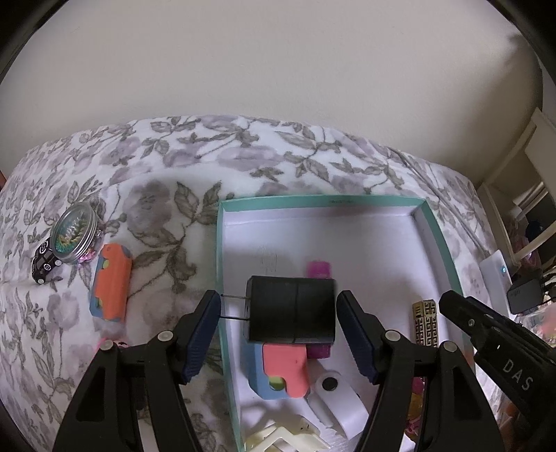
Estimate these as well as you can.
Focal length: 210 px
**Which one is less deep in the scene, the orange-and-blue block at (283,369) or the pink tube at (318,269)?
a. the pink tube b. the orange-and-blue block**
b.

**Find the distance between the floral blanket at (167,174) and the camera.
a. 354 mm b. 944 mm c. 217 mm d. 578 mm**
c.

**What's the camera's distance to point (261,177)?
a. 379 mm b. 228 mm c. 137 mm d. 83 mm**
b.

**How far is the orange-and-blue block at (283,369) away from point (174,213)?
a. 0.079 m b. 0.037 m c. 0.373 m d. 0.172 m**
d.

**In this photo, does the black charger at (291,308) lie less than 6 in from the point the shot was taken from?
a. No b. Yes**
b.

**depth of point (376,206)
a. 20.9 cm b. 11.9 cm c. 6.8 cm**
a.

